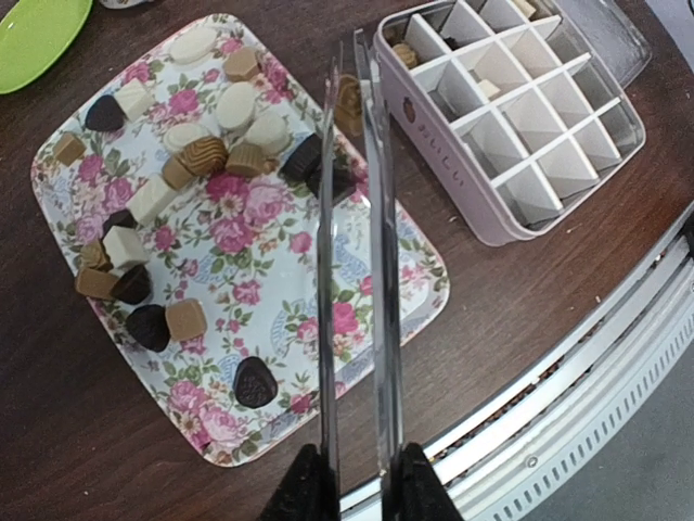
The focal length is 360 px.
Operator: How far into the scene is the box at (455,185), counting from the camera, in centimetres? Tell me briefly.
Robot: 24.9 centimetres or so.
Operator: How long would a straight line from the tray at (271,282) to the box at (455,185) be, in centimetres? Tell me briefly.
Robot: roughly 14.5 centimetres
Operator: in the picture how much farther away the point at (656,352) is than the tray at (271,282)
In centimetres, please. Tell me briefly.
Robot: Approximately 4.2 centimetres.
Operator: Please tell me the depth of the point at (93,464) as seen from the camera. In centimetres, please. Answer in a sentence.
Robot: That's 22.3 centimetres.
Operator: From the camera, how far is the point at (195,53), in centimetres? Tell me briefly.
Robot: About 23.2 centimetres from the camera.
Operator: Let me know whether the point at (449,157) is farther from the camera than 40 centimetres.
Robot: no
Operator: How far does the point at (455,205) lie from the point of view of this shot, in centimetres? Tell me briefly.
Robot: Somewhere near 26.6 centimetres.
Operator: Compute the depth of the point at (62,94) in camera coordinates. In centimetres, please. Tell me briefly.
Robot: About 23.3 centimetres.
